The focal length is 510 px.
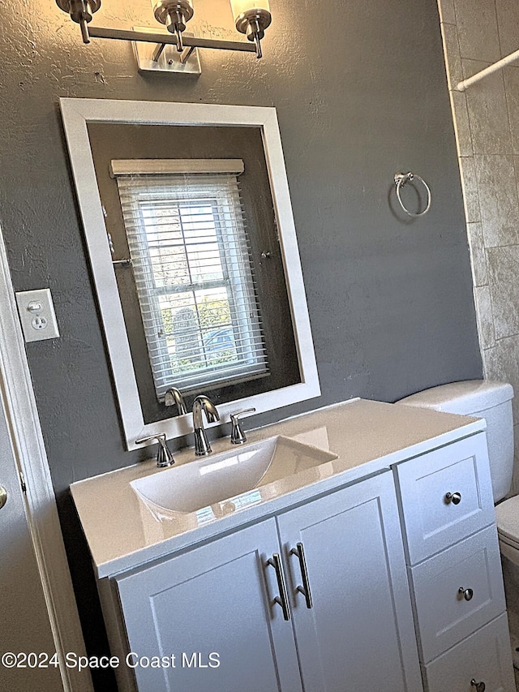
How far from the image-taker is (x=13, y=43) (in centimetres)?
124

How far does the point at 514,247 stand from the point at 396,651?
1550 millimetres

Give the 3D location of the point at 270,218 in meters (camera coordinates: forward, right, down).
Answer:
(1.56, 0.03, -0.39)

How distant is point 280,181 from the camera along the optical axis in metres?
1.56

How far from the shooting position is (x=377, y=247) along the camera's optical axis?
174 centimetres

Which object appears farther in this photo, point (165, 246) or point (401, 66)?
point (401, 66)

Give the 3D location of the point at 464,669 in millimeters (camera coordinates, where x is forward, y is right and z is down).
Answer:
(1306, 528, 834)

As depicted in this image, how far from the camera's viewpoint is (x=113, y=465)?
1356 mm

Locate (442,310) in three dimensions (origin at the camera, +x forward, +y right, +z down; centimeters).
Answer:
(187, 68, -13)

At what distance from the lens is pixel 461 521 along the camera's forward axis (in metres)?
1.29

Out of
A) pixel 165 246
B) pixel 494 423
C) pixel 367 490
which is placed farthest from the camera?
pixel 494 423

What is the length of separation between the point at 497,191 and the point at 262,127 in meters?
1.01

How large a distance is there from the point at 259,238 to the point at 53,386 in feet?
2.38

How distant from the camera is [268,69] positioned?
1.55m

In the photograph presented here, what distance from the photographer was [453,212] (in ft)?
6.19

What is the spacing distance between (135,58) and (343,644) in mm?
1552

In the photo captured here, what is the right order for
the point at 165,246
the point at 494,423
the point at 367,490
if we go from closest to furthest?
the point at 367,490
the point at 165,246
the point at 494,423

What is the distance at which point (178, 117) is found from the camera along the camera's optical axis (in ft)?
4.66

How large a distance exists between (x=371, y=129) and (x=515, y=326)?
976 millimetres

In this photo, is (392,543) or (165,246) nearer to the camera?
(392,543)

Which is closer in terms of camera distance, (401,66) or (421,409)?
(421,409)

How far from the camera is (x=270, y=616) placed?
1036mm

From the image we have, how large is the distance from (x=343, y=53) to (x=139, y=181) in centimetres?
84
